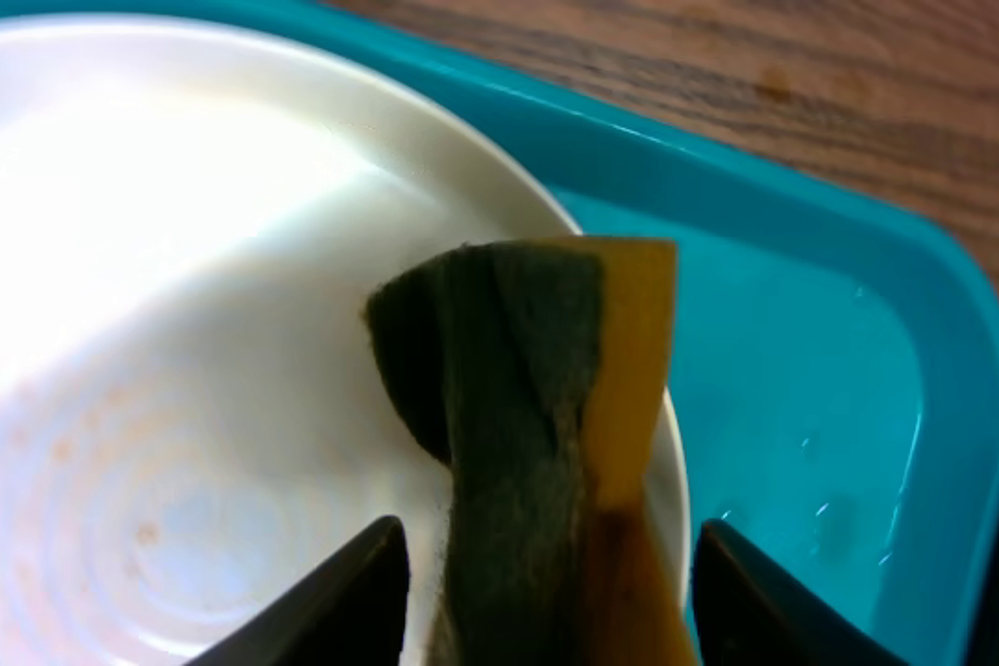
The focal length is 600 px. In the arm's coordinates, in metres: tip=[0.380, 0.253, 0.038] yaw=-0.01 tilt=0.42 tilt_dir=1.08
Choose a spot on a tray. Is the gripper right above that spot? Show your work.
Tray: at (846, 382)
Going straight down, the gripper lands at: (511, 477)
Offset right in the image ≈ 0.085 m
Offset up in the image ≈ 0.019 m
Image right, in the arm's axes = (cos(yaw), sin(yaw)) = (cos(-0.01), sin(-0.01)) = (1.000, -0.010)
Image up, in the arm's axes = (-sin(yaw), cos(yaw)) = (0.010, 1.000)
Move = offset right × image right + offset up × image up = 0.085 × (1.000, -0.010) + 0.019 × (0.010, 1.000) = (0.085, 0.018) m
New position = tip + move = (0.380, 0.253) + (0.085, 0.018) = (0.465, 0.271) m
Length of the move = √(0.085² + 0.018²) = 0.087 m
Lined up (within 0.02 m)? 0.087 ≥ 0.02, so no
